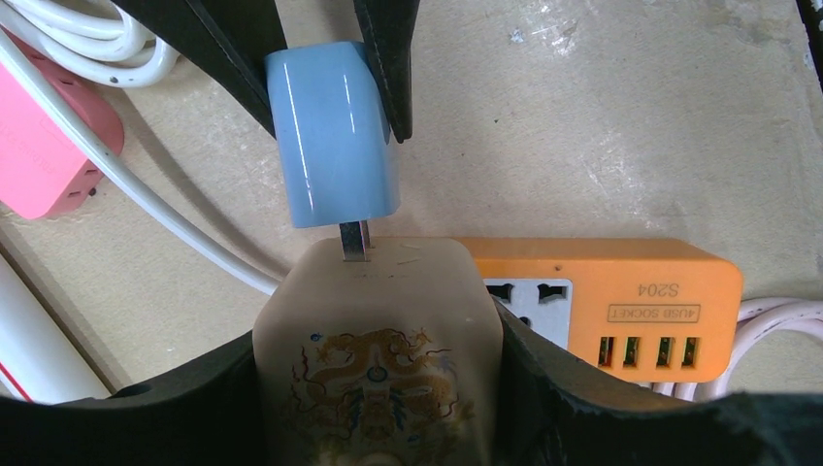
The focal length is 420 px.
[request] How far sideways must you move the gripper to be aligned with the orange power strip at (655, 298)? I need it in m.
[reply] Taken left-right from the claw, the orange power strip at (655, 298) is located 0.094 m right.
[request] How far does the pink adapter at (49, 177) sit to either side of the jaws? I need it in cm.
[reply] The off-center distance of the pink adapter at (49, 177) from the gripper centerline is 13.4 cm left.
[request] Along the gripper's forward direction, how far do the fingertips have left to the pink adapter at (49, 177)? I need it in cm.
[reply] Measured along the approach axis, the fingertips are short of the pink adapter at (49, 177) by 4.3 cm.
